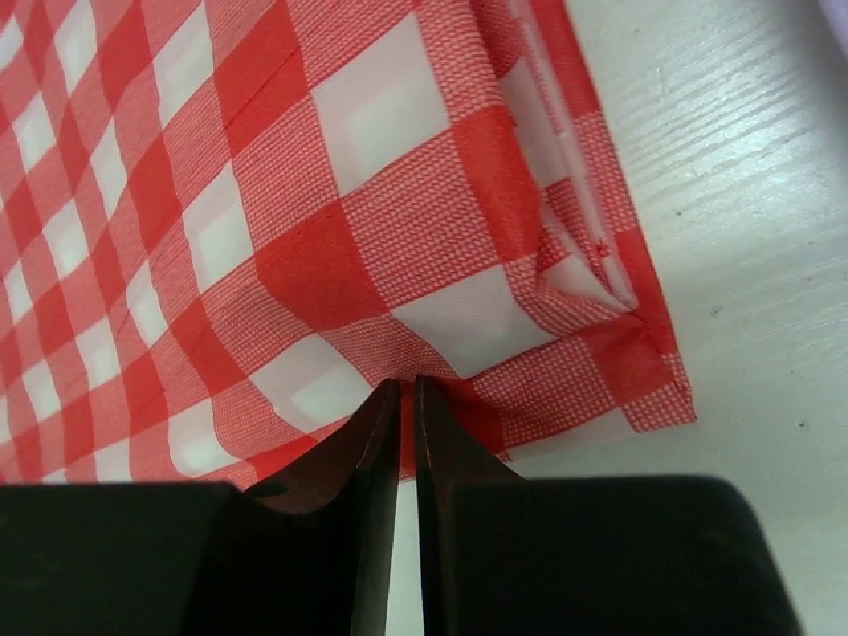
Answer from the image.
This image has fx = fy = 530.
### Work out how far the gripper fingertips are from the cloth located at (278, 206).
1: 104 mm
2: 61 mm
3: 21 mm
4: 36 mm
2

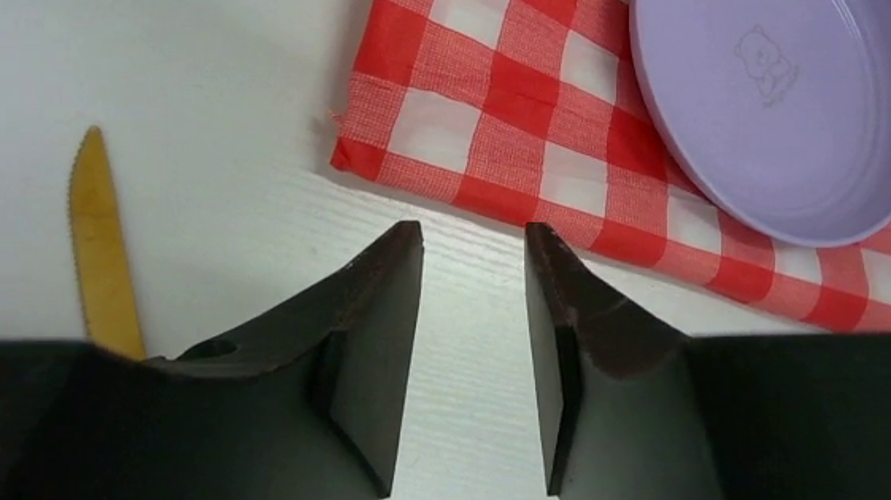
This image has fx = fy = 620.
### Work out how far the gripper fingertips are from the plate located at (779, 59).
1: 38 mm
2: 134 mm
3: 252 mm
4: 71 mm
3

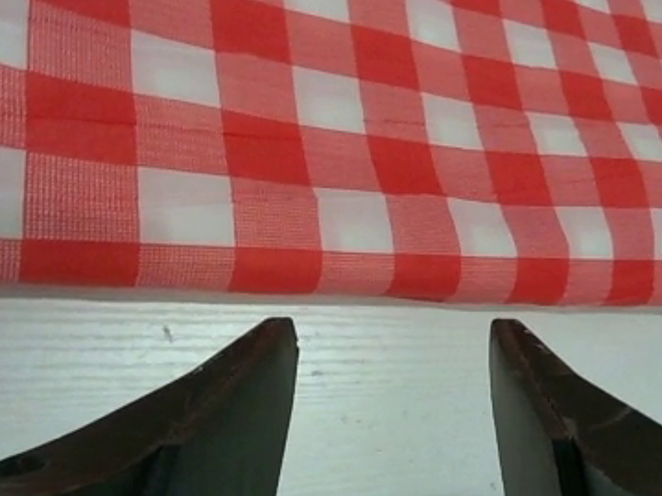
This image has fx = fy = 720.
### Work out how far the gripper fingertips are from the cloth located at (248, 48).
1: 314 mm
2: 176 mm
2

